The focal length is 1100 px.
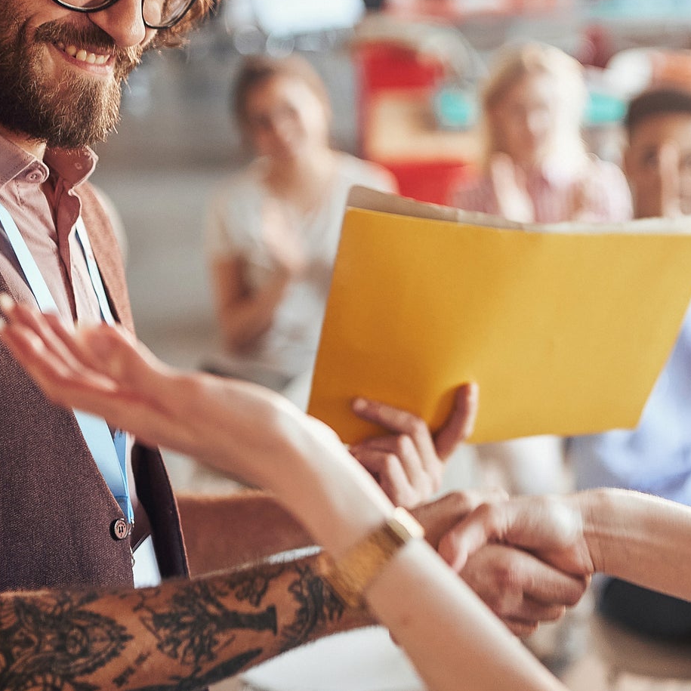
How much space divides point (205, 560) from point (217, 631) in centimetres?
45

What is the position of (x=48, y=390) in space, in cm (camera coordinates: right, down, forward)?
(-20, 3, 73)

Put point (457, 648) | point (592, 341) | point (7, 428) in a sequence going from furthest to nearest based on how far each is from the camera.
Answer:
point (592, 341) → point (7, 428) → point (457, 648)

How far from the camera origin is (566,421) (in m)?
1.29

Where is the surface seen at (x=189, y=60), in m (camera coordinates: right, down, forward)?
(-1.18, -2.16, 8.21)

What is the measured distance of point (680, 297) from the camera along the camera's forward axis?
4.04ft

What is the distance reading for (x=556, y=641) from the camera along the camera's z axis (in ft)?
9.14

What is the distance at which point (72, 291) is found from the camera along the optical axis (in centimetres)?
113

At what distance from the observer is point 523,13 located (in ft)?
27.3

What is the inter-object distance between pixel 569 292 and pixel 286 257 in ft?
6.30

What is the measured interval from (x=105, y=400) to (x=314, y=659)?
1402 millimetres

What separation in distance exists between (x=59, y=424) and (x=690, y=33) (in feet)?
24.2

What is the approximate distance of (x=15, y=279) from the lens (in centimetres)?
101

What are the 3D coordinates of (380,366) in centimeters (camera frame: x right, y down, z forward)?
(4, 2, 116)

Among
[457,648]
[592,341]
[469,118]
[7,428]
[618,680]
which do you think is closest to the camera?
[457,648]

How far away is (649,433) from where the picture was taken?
2.17m

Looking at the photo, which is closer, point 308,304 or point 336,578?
point 336,578

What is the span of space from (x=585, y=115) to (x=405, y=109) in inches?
47.8

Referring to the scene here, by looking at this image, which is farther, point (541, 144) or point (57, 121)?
point (541, 144)

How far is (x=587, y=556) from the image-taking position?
1.17 meters

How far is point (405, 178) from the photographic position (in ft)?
16.2

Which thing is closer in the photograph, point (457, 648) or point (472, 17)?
point (457, 648)

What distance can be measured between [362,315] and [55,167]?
37 cm
